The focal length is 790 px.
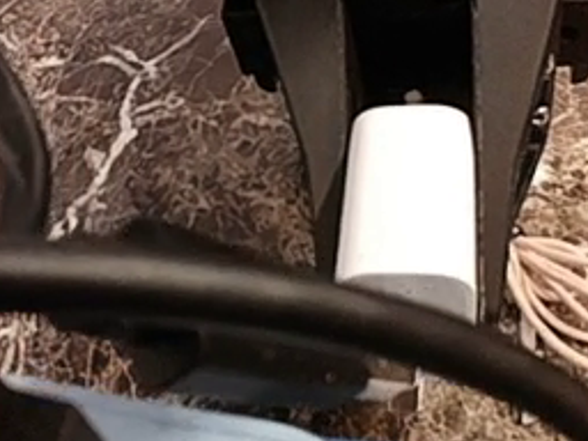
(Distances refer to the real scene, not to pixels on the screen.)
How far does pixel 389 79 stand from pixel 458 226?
7.0 cm

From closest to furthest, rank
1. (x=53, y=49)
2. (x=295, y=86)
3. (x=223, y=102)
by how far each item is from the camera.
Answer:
(x=295, y=86)
(x=223, y=102)
(x=53, y=49)

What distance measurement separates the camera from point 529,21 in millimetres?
162

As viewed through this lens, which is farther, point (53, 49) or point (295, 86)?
point (53, 49)

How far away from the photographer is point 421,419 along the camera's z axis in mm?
218

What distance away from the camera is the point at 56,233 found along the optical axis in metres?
0.270

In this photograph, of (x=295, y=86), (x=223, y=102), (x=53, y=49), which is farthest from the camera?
(x=53, y=49)

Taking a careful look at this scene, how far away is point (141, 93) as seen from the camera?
0.324 metres

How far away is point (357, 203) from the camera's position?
15.4 centimetres

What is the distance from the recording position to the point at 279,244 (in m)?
0.265

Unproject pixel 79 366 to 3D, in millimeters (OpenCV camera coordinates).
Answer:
(-65, 45, 232)

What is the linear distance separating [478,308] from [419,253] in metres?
0.018

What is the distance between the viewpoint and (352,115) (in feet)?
0.563

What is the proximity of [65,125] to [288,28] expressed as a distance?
0.166 metres

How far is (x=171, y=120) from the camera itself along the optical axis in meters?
0.311

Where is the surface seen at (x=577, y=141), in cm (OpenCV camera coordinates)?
(11.1, -3.0, 29.4)

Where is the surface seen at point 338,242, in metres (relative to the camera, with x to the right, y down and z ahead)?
(0.009, 0.005, 0.167)

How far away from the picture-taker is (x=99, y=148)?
0.988ft

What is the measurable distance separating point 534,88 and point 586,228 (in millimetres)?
119

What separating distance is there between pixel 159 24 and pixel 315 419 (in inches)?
8.54

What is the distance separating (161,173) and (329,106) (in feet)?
0.438
